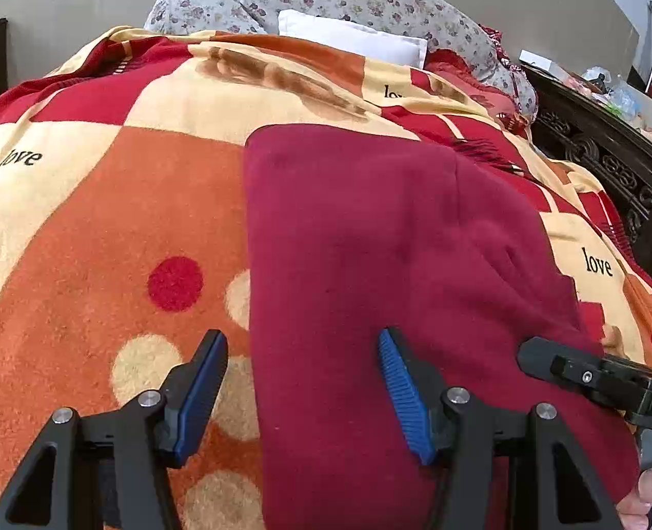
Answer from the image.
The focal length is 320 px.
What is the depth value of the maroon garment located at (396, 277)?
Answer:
~12.9 centimetres.
